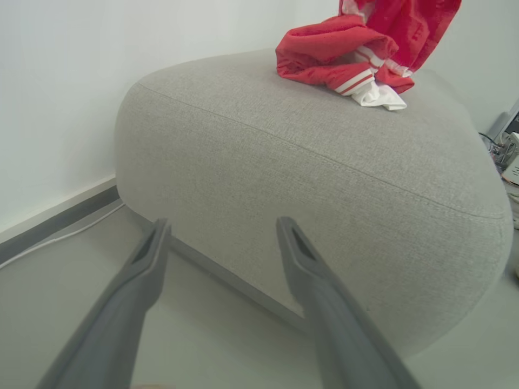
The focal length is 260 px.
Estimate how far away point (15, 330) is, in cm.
39.9
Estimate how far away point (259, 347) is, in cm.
45.0
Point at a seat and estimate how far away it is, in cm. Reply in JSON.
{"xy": [314, 178], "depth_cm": 28.8}
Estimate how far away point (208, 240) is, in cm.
40.2
